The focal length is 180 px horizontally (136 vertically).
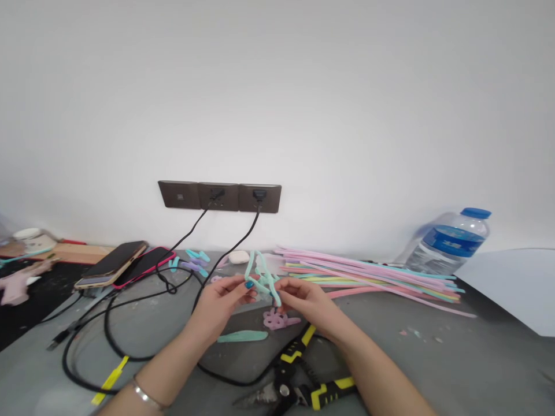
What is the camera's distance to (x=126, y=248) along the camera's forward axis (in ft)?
1.362

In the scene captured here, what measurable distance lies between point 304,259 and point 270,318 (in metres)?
0.166

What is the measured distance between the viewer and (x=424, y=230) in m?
0.442

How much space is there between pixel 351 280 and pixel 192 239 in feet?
1.280

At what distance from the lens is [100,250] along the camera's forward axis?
1.463 feet

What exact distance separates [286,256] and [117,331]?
36.5 centimetres

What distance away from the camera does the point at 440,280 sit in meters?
0.393

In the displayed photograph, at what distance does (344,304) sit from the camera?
36.5 centimetres

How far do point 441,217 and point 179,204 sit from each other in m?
0.542

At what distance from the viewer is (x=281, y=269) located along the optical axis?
1.336 feet

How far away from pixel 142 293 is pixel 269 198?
0.373 m

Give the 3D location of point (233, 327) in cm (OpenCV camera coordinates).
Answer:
(-7.7, 27.4, 30.0)

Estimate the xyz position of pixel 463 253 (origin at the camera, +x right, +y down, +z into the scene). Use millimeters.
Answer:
(330, 109, 393)

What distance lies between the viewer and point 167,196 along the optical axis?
0.356 metres

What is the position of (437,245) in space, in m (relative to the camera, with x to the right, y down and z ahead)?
(0.304, 0.096, 0.412)

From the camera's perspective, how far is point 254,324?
0.310 m

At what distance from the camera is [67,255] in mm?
404

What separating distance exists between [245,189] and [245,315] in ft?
1.018
